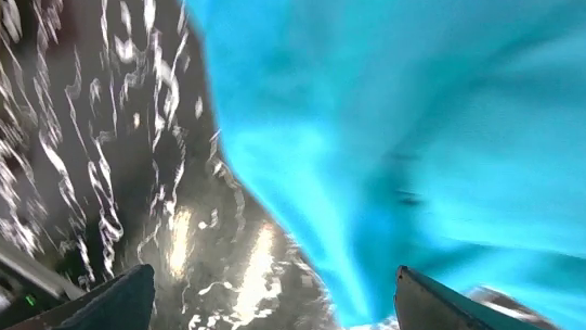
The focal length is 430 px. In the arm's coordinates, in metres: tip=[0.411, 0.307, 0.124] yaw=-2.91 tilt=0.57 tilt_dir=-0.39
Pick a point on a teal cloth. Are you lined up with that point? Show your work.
Teal cloth: at (417, 105)
Spot straight below the gripper: (341, 188)
Error right in the image: about 0.027 m
Error up in the image: about 0.040 m
Image right, in the arm's axes = (cos(yaw), sin(yaw)) = (cos(-2.91), sin(-2.91)) = (-0.973, -0.230)
Image up, in the arm's axes = (-sin(yaw), cos(yaw)) = (0.230, -0.973)
Move = error right * image right + error up * image up = 0.027 * (-0.973, -0.230) + 0.040 * (0.230, -0.973) = (-0.017, -0.045) m
Target = tip + move = (0.411, 0.307) + (-0.017, -0.045) = (0.394, 0.262) m
Distance to move = sqrt((-0.017)^2 + (-0.045)^2) = 0.048 m
Lined up (within 0.02 m)? 0.048 >= 0.02, so no
